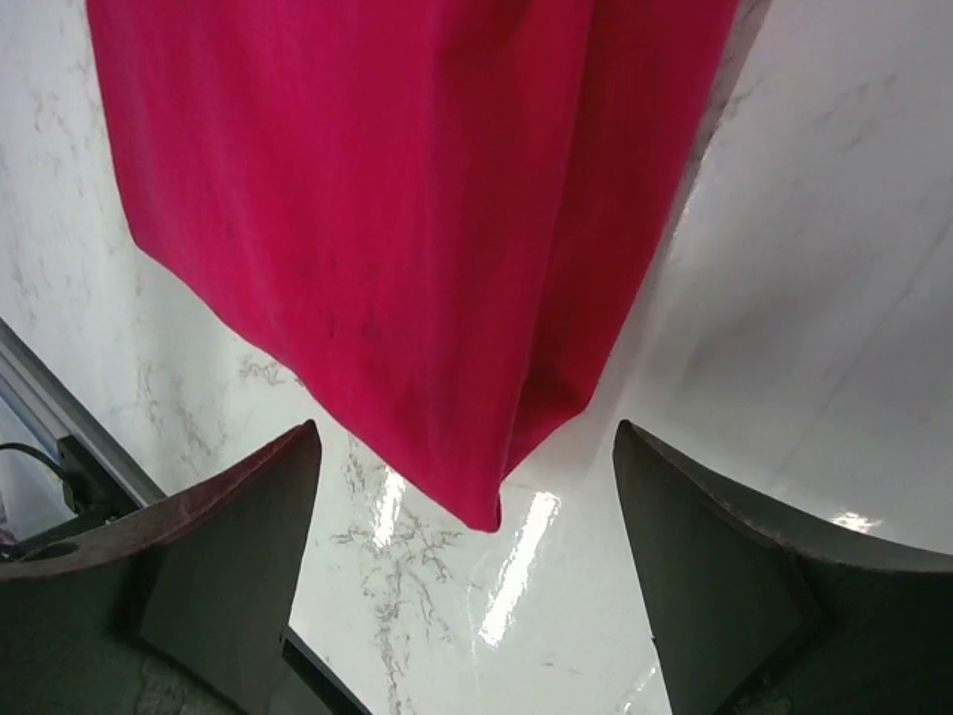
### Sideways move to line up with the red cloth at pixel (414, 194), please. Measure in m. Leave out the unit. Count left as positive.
0.013

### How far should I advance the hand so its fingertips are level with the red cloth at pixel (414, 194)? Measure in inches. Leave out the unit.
1.9

